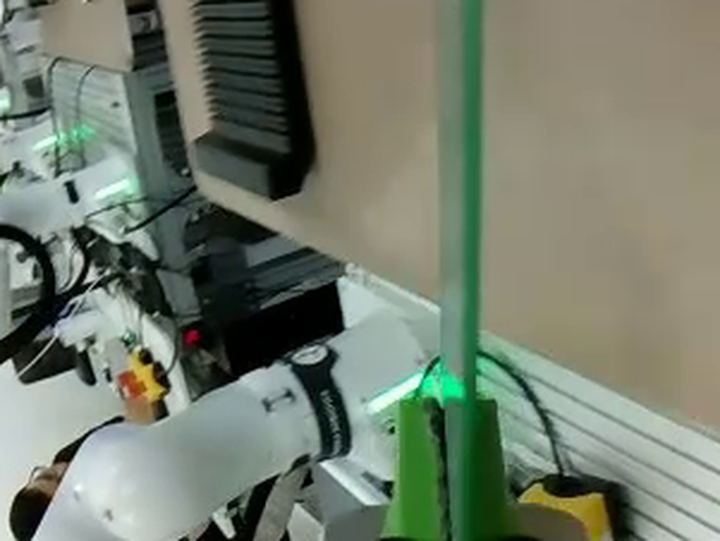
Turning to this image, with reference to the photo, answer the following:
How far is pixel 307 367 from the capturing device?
3.010ft

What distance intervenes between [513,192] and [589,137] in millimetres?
81

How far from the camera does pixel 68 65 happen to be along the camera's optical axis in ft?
7.233

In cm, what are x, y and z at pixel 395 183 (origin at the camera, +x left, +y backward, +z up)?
(-2.5, -61.3, 6.2)

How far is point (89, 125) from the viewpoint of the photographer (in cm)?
214.5

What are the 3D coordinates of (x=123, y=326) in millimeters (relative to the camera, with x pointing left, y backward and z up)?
(671, -2374, -163)

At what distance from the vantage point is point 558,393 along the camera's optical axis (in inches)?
30.75

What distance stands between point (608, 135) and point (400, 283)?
266 millimetres

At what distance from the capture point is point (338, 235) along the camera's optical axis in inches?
28.25

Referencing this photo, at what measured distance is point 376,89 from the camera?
59.5cm

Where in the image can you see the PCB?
(465,101)

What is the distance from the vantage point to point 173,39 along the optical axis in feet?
2.988

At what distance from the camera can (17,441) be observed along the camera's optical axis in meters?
4.469

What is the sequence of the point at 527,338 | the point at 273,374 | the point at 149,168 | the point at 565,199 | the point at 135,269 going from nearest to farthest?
the point at 565,199 → the point at 527,338 → the point at 273,374 → the point at 149,168 → the point at 135,269

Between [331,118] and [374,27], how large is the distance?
4.25 inches

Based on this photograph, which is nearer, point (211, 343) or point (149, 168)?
point (149, 168)

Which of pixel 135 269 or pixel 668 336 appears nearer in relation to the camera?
pixel 668 336

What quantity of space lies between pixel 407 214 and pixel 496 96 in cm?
14.7
